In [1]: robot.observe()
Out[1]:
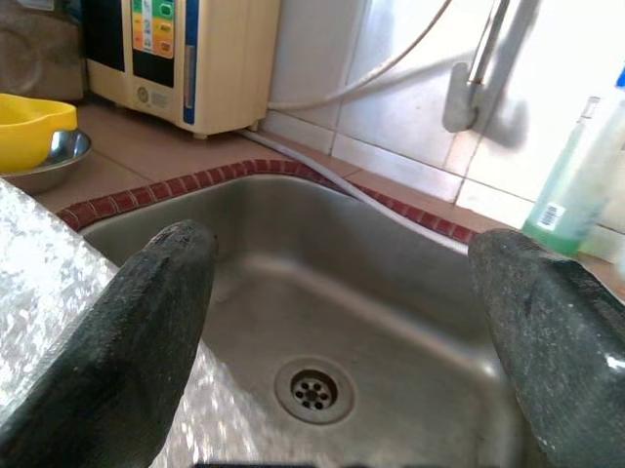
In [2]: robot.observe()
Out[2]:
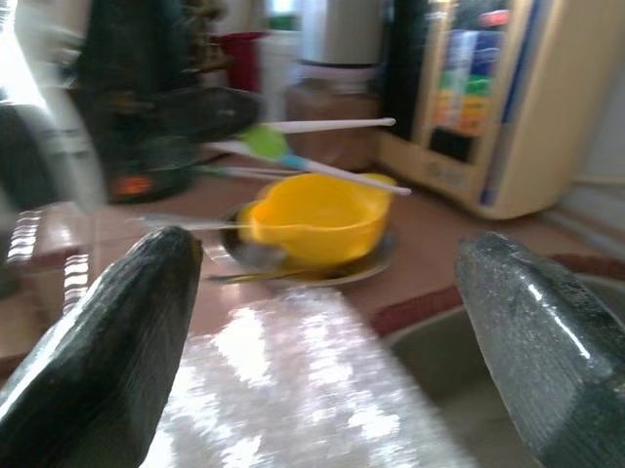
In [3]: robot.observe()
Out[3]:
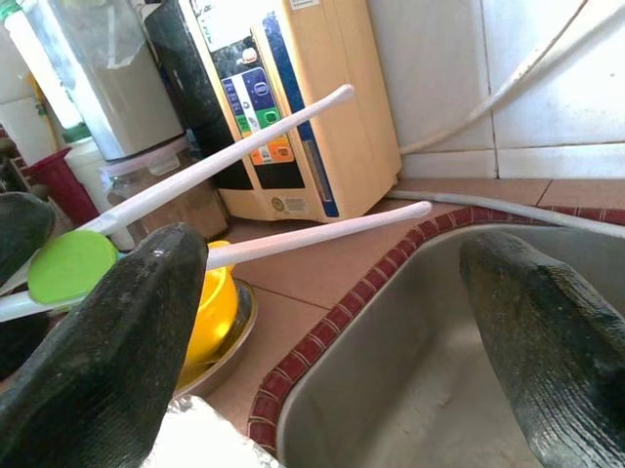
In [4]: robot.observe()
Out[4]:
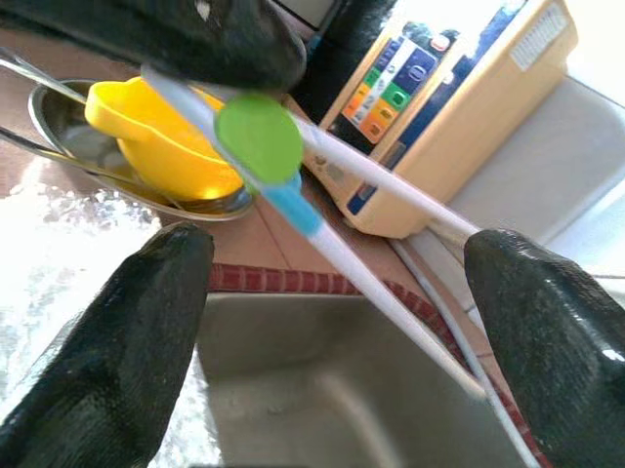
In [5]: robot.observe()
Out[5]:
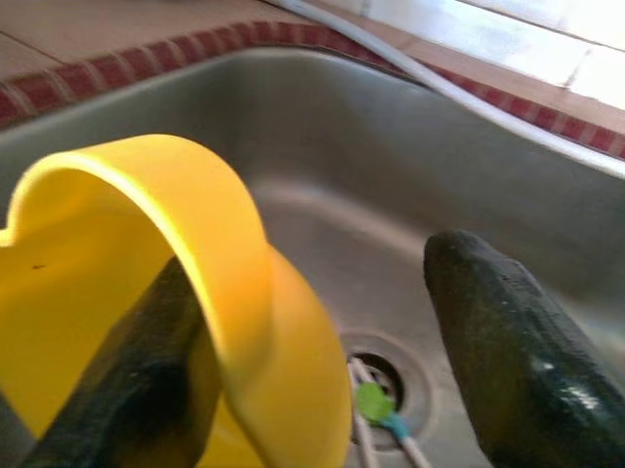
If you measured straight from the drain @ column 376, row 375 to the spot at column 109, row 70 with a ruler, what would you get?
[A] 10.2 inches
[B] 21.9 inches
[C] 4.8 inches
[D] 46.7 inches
A
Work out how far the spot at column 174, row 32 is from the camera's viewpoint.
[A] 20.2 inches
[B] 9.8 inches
B
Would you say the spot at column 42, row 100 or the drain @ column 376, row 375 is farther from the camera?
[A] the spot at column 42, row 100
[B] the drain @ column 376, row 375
B
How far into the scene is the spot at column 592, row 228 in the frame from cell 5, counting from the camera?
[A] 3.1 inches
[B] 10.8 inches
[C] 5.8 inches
B
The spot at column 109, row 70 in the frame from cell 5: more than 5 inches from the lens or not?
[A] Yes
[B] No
A
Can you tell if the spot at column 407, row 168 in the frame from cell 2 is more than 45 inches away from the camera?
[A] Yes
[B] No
B
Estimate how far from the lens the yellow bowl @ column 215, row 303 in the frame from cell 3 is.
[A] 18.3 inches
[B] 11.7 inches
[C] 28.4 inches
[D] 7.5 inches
B
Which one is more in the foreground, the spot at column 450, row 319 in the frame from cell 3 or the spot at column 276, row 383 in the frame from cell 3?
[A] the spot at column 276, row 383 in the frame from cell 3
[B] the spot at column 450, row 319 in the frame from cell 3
A
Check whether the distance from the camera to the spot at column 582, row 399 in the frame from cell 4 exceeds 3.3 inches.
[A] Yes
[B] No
B
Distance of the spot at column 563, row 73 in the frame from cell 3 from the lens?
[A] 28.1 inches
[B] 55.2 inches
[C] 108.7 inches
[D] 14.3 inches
D
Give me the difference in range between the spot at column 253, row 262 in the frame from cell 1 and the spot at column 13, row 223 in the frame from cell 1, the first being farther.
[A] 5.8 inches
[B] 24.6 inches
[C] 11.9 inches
C
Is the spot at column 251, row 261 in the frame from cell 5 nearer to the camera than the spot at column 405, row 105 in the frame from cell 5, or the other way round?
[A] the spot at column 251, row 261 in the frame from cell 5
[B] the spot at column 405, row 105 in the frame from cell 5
A
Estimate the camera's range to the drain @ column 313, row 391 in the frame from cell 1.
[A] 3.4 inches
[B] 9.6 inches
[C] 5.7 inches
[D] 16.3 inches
D
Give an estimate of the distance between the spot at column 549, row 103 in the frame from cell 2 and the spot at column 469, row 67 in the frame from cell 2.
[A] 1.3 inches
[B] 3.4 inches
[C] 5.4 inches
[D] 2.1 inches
B
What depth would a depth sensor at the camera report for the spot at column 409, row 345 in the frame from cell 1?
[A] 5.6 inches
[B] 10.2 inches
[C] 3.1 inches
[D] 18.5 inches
D
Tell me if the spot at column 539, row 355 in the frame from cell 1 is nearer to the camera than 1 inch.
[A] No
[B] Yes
A
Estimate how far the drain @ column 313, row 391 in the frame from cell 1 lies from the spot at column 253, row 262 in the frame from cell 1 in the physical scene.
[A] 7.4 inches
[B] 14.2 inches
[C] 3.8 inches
A
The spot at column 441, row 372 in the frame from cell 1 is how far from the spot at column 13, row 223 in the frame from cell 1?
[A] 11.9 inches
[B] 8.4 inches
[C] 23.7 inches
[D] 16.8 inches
D
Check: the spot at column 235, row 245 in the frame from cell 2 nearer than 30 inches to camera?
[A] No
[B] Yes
B
